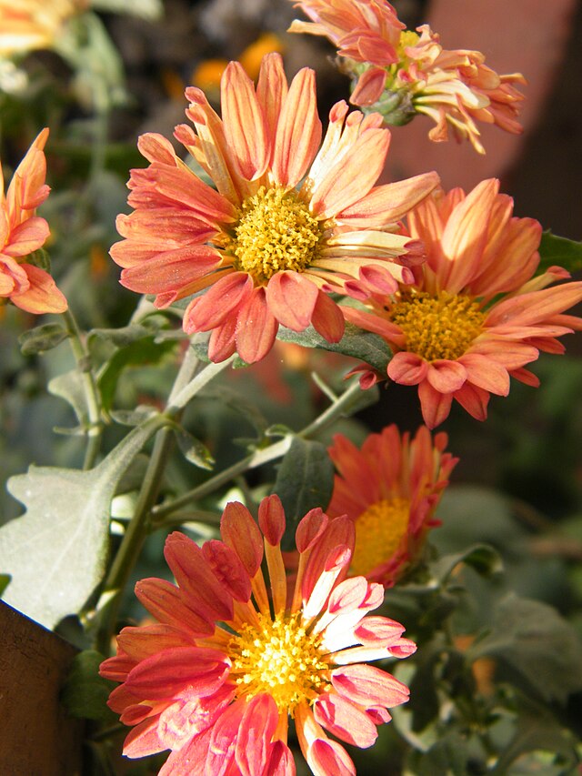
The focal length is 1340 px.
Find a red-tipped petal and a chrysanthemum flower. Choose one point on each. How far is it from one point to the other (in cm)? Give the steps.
Red-tipped petal: pixel (297, 131), depth ~ 21.8 cm
Chrysanthemum flower: pixel (266, 215), depth ~ 22.7 cm
Gap in the image plane ~ 1.3 cm
Depth gap = 22.7 - 21.8 = 0.9 cm
Distance = sqrt(gap in the image plane**2 + depth gap**2) = sqrt(1.3**2 + 0.9**2) = 1.6 cm
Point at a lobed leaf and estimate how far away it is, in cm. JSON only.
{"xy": [346, 345], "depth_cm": 21.3}
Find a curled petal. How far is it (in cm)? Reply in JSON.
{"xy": [255, 327], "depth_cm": 19.9}
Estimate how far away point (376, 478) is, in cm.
26.8
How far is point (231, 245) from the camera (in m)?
0.225
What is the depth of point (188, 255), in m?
0.207
